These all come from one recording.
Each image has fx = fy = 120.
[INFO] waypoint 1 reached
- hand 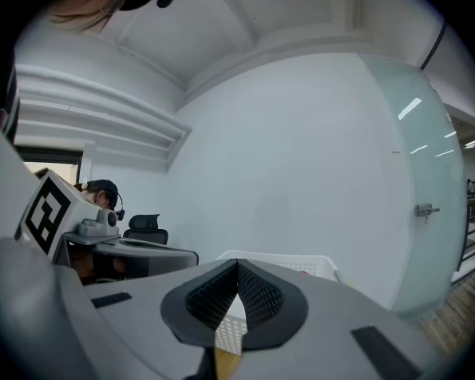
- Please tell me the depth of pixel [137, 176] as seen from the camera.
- 1176 millimeters.
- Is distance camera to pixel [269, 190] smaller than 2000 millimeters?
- Yes.
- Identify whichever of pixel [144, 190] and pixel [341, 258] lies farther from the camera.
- Pixel [144, 190].
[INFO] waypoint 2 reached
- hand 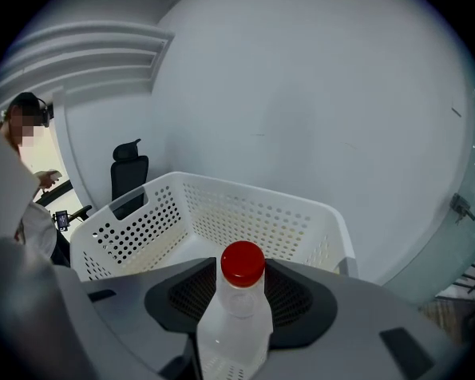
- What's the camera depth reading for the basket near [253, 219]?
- 228 millimeters.
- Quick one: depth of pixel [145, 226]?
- 229 millimeters.
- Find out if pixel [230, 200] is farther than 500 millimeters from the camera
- No.
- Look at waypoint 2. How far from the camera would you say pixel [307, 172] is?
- 562 millimeters.
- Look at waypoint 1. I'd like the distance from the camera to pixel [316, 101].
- 716 millimeters.
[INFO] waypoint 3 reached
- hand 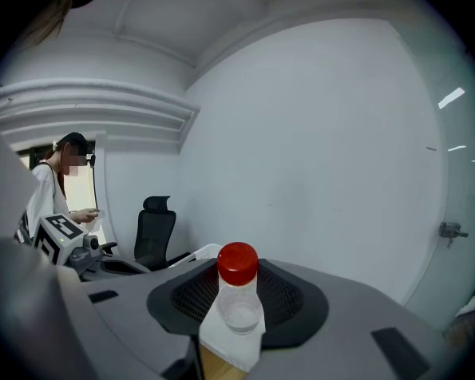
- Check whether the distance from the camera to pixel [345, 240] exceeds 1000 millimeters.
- No.
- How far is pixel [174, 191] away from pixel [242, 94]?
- 1397 millimeters.
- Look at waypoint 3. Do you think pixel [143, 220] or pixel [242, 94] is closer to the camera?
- Pixel [242, 94].
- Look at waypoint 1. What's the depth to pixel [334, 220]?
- 644 millimeters.
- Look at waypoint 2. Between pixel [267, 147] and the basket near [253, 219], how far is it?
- 513 millimeters.
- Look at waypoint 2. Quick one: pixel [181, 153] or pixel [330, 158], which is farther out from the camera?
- Pixel [181, 153].
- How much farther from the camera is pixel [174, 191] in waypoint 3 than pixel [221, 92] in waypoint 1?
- 420 millimeters.
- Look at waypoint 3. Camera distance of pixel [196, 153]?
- 1276 millimeters.
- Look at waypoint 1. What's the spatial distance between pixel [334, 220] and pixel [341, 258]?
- 283 millimeters.
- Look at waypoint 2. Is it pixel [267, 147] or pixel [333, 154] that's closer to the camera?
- Pixel [333, 154].
